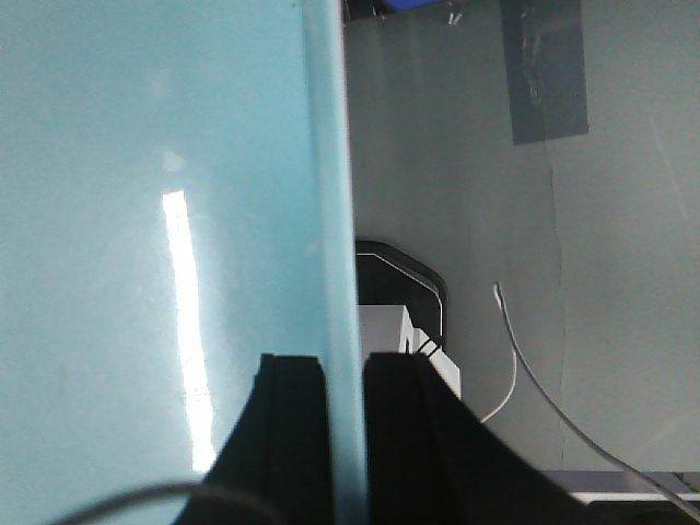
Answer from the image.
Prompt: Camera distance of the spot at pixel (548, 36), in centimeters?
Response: ~108.5 centimeters.

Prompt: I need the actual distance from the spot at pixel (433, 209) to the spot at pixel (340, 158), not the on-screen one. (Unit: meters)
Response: ~1.287 meters.

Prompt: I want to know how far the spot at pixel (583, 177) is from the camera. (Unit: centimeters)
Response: ~96.2 centimeters.

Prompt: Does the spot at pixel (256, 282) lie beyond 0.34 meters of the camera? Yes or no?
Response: No.

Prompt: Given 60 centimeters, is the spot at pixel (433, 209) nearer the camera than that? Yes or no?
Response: No.

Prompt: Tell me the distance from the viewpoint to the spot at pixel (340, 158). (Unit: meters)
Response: ~0.107 meters.

